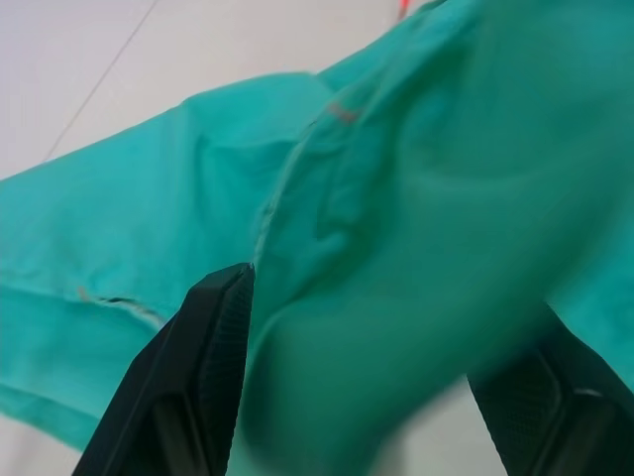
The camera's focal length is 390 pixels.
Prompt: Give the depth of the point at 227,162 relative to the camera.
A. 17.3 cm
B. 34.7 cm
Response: A

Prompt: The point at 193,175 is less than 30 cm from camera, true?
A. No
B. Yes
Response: B

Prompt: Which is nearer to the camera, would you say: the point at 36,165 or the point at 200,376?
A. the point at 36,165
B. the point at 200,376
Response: B

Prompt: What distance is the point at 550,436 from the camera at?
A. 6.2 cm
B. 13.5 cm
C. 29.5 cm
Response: A

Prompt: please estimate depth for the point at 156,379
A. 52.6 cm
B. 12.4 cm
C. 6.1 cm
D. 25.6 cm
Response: C

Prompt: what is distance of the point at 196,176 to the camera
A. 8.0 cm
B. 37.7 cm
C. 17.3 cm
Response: C

